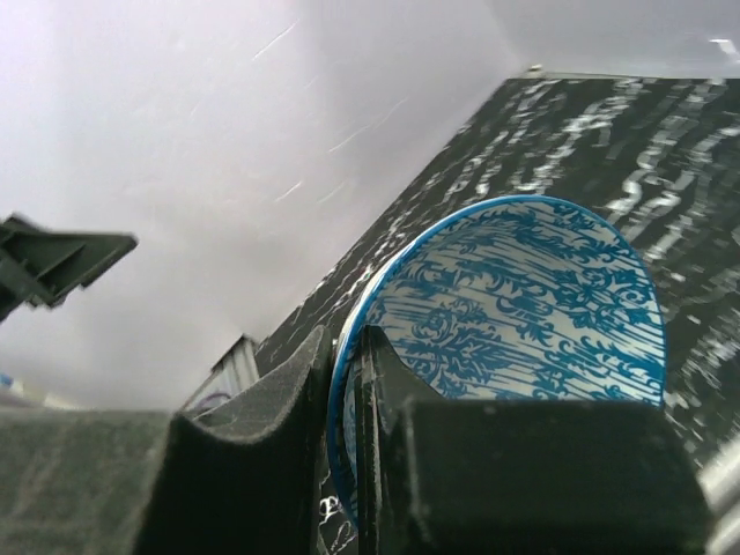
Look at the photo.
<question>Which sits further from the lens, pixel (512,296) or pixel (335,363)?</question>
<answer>pixel (512,296)</answer>
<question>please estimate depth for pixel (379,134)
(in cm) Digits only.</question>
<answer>80.7</answer>
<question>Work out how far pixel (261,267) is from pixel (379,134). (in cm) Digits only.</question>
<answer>32.1</answer>
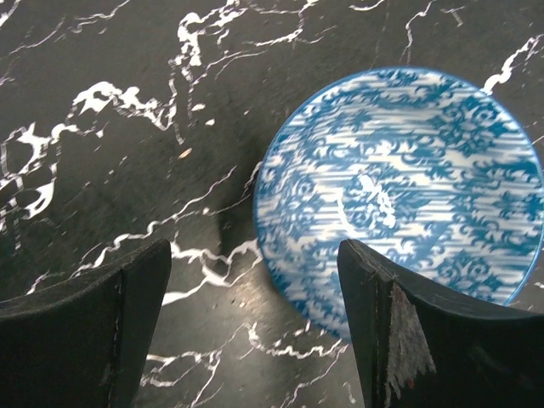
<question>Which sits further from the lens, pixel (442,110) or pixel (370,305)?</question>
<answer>pixel (442,110)</answer>
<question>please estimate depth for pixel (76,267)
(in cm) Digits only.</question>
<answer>21.3</answer>
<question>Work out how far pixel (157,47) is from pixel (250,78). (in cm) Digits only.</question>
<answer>6.0</answer>
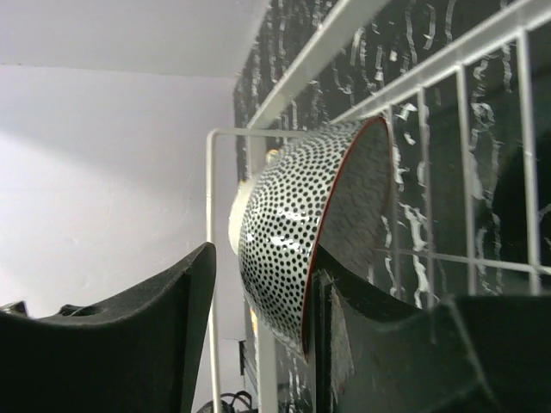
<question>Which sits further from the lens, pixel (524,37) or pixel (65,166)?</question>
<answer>pixel (65,166)</answer>
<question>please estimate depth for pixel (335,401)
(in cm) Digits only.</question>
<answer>8.6</answer>
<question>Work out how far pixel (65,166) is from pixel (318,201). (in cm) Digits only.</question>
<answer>89.6</answer>
